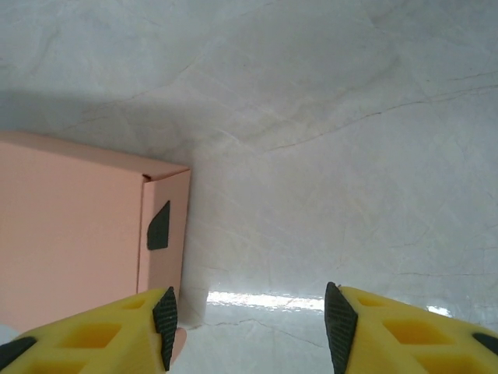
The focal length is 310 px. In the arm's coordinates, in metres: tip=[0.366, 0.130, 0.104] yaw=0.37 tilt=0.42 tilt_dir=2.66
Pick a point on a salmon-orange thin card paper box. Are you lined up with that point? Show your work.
Salmon-orange thin card paper box: pixel (94, 217)
Going straight down, the gripper lands at: (294, 225)
Offset right in the image ~ -0.109 m
Offset up in the image ~ 0.008 m
Image right, in the arm's axes = (cos(yaw), sin(yaw)) = (cos(0.37), sin(0.37)) = (0.932, 0.362)
Image up, in the arm's axes = (-sin(yaw), cos(yaw)) = (-0.362, 0.932)
Move = offset right * image right + offset up * image up = -0.109 * (0.932, 0.362) + 0.008 * (-0.362, 0.932) = (-0.104, -0.032) m
New position = tip + move = (0.366, 0.130) + (-0.104, -0.032) = (0.262, 0.098) m
Length of the move = sqrt((-0.104)**2 + (-0.032)**2) = 0.109 m
Lined up (within 0.02 m)? 0.109 >= 0.02, so no
